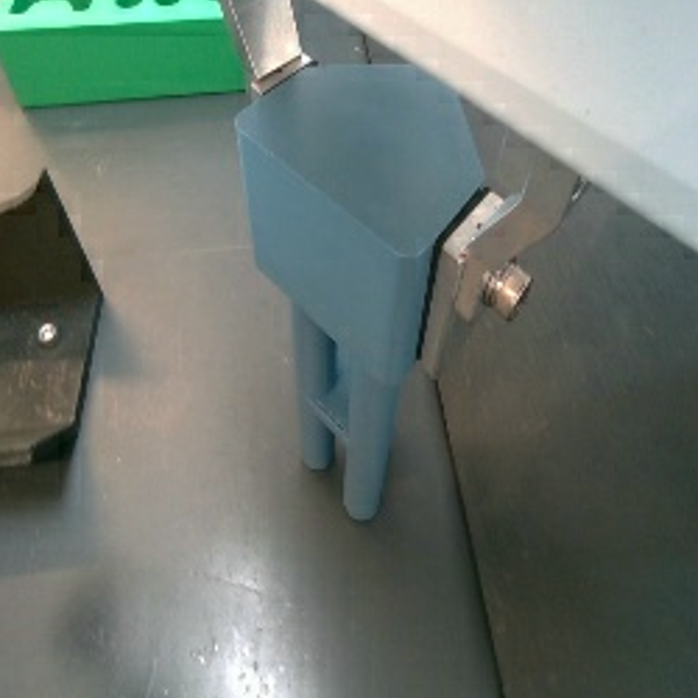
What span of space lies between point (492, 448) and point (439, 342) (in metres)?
0.109

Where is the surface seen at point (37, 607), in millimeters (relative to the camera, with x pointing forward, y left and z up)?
(198, 145, -91)

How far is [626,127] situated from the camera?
0.062 meters

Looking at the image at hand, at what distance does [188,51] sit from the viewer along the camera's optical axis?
1.188 ft

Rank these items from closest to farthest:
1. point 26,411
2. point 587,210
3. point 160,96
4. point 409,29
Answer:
1. point 409,29
2. point 587,210
3. point 26,411
4. point 160,96

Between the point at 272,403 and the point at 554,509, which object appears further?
the point at 272,403

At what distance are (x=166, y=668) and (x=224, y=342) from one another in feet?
0.446

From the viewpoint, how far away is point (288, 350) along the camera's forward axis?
27.0cm

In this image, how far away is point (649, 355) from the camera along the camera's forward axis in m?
0.178

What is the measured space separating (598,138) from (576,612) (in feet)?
0.524

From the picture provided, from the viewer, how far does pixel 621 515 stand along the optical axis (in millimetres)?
172

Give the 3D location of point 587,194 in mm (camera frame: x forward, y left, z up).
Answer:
(216, -118, 58)

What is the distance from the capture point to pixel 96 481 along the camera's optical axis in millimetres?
226

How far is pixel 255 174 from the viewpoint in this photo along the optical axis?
0.134m

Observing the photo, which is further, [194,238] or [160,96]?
[160,96]

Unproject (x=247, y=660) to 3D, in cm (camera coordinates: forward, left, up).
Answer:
(19.4, 4.6, -10.5)

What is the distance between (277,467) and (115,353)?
117 millimetres

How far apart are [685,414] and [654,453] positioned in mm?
15

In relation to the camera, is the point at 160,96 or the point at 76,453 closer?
the point at 76,453

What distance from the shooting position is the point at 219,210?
0.322 meters

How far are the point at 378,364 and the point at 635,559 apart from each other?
0.117 meters

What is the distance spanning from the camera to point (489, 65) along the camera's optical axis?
0.231 ft

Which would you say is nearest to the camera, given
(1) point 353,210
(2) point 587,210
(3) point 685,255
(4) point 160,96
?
(1) point 353,210
